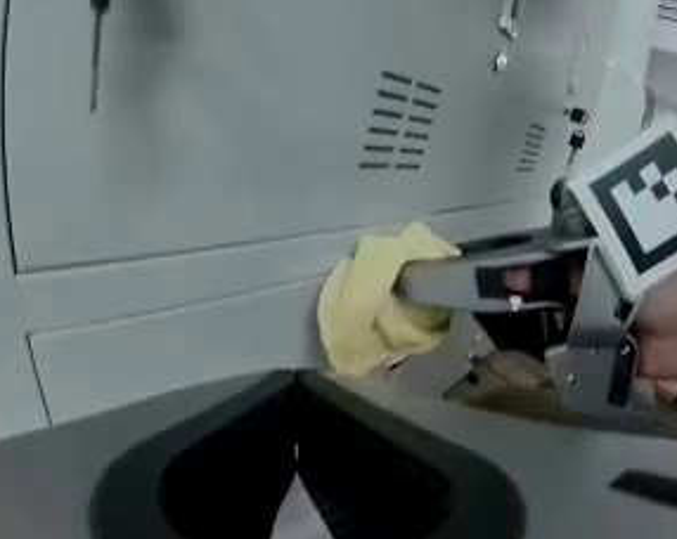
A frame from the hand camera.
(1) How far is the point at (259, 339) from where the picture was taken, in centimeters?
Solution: 22.4 cm
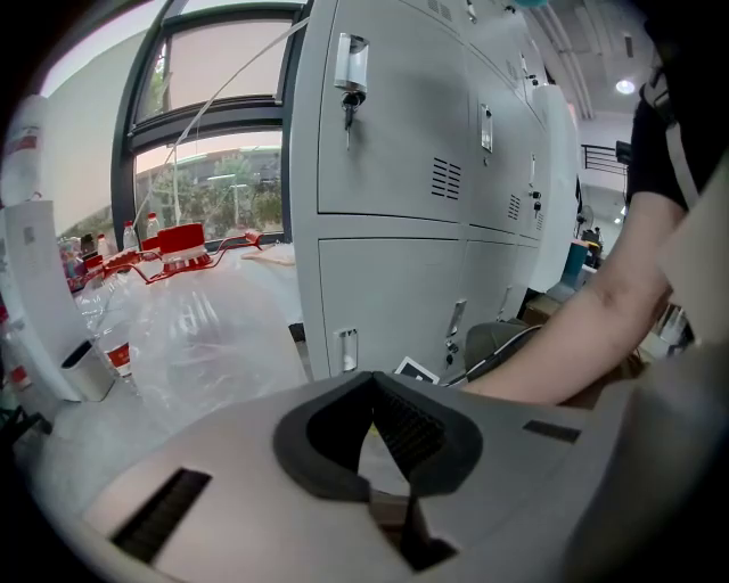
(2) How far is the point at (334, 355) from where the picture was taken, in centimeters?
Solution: 28.9 cm
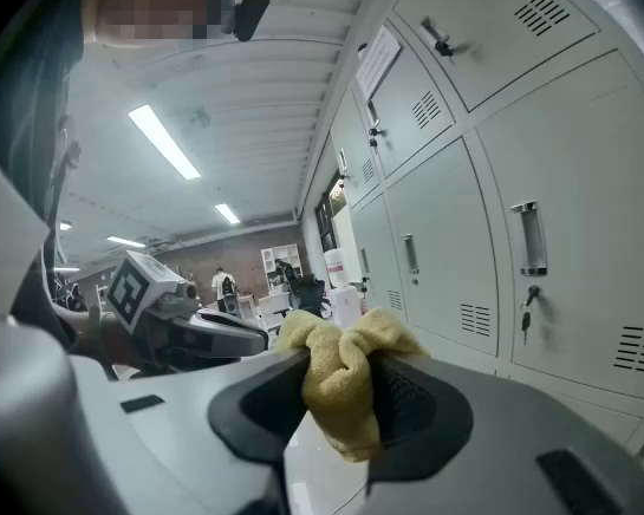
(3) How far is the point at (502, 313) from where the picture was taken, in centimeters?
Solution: 20.0 cm
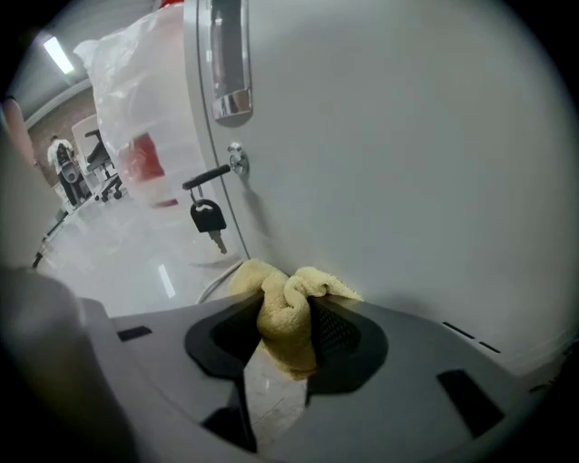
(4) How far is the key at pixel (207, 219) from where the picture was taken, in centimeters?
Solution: 8.3 cm
